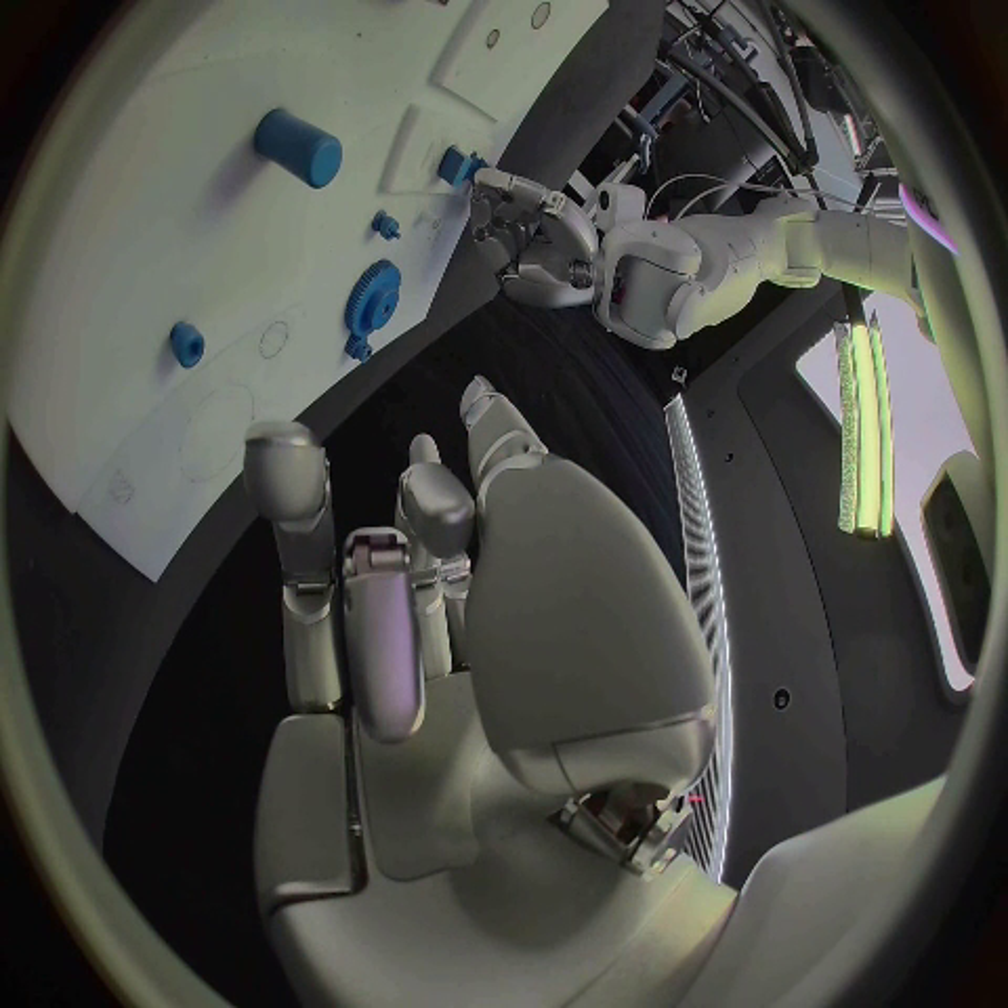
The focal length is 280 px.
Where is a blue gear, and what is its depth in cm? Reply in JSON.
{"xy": [372, 303], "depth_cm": 19.8}
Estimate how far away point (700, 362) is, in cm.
218.9
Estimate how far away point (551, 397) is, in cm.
112.2
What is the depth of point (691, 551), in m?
1.390
